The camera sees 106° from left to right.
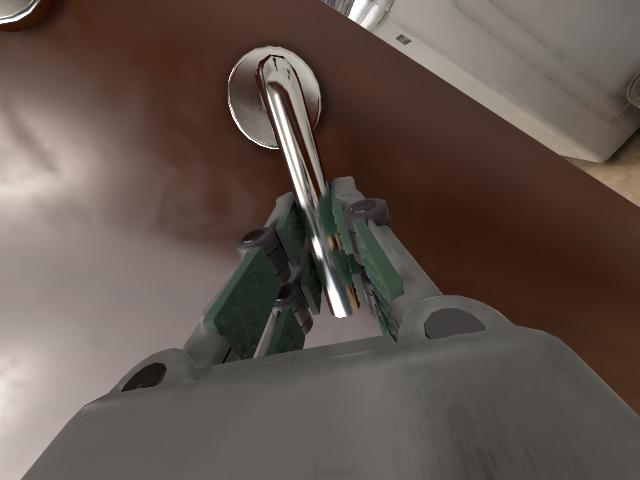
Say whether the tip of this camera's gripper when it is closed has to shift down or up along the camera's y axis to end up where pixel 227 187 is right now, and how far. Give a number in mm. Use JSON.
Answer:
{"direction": "up", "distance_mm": 34}

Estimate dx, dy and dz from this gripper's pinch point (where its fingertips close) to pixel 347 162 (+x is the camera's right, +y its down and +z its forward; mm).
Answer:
(16, -53, 38)

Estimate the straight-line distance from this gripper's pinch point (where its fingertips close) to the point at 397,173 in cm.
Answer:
8.5

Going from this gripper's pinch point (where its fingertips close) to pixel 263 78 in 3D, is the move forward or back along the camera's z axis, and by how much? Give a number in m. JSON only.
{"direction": "back", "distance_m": 0.032}

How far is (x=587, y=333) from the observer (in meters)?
0.255

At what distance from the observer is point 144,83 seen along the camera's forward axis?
0.136m

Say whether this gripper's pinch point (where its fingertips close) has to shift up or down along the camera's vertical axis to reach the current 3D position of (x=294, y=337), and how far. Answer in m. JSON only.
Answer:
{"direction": "down", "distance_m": 0.039}

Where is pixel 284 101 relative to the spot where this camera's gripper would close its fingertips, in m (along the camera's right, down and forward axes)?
(-0.018, -0.055, -0.033)

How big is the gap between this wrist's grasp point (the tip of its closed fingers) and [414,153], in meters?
0.100

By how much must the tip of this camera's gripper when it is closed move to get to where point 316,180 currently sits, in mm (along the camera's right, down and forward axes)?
(-5, -26, -21)

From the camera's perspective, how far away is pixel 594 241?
223mm

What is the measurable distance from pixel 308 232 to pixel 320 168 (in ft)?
0.100

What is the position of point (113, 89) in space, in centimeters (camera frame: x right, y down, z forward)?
(-11.6, -8.5, 13.5)

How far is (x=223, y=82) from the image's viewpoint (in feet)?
0.468

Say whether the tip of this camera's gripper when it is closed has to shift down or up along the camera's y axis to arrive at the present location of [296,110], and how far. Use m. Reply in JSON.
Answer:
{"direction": "up", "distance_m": 0.053}

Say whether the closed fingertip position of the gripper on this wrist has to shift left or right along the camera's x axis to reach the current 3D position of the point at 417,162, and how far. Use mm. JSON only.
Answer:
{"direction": "right", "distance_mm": 68}

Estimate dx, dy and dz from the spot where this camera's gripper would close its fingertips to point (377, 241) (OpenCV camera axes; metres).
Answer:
(0.012, 0.001, -0.064)

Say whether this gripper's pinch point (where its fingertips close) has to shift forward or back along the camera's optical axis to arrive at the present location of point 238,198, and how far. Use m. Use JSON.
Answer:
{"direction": "forward", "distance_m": 0.032}

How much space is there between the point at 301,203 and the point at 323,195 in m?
0.011

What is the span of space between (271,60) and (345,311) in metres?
0.119
